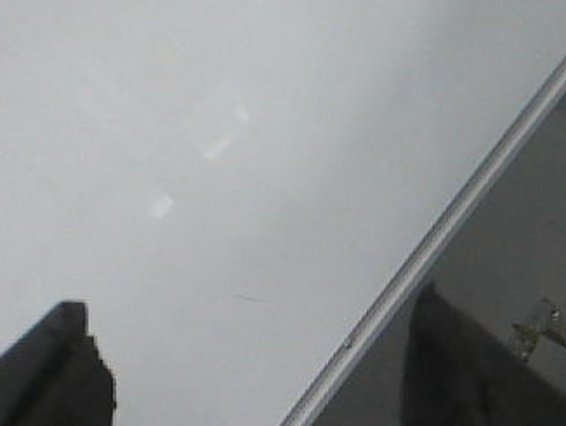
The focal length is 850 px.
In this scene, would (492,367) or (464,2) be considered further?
(464,2)

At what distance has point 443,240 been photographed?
0.47 metres

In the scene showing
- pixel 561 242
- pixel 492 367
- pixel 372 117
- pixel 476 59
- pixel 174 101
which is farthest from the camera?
pixel 561 242

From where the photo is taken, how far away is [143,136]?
337 millimetres

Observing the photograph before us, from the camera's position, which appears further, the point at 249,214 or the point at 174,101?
the point at 249,214

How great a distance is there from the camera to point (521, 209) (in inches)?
48.18

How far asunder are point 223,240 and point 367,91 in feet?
0.33

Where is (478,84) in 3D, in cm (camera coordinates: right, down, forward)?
(10.5, -6.9, 45.7)

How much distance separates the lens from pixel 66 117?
31.4 centimetres

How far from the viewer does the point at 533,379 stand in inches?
3.82

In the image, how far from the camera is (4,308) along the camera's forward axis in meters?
0.32

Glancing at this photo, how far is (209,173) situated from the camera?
36.4 cm

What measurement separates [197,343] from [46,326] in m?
0.28

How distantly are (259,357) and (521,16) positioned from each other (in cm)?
23.0

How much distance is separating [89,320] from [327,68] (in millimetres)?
153

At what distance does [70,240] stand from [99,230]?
1.3 cm

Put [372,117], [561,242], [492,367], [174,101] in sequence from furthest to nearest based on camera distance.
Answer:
[561,242], [372,117], [174,101], [492,367]

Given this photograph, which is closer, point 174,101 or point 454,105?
point 174,101

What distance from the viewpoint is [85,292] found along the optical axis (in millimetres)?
343

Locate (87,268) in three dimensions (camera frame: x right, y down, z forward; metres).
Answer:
(-0.078, 0.022, 0.340)

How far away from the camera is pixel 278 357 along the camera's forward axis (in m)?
0.42

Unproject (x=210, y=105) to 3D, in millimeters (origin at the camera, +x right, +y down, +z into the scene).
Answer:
(-30, -45, 353)

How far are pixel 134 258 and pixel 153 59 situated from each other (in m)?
0.08
